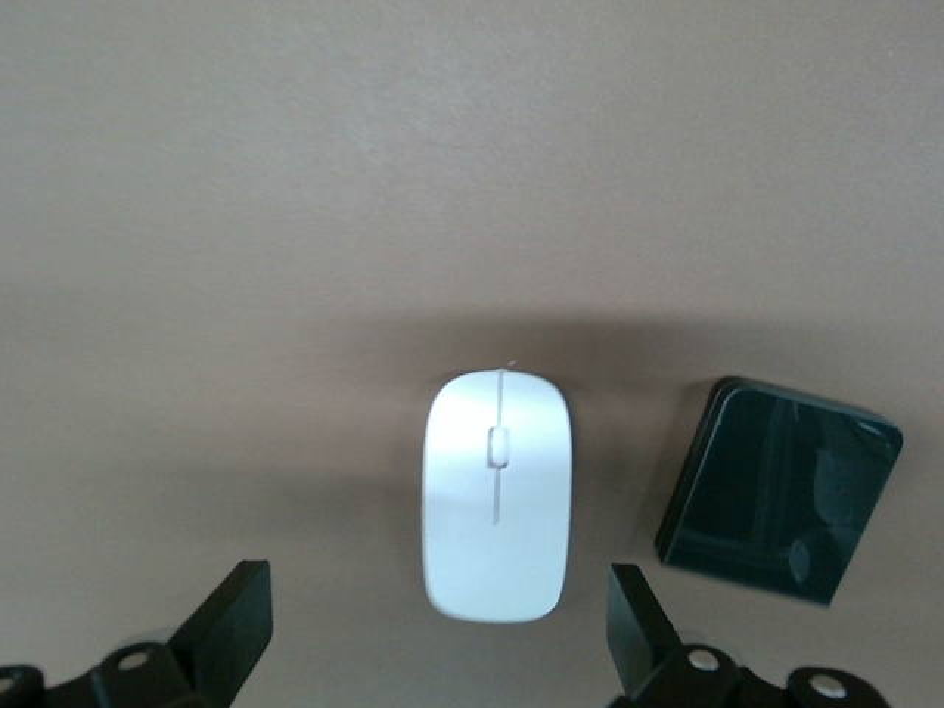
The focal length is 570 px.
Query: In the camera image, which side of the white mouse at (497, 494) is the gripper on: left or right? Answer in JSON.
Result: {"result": "left"}
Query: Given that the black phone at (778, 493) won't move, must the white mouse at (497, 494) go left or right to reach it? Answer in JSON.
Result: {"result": "right"}
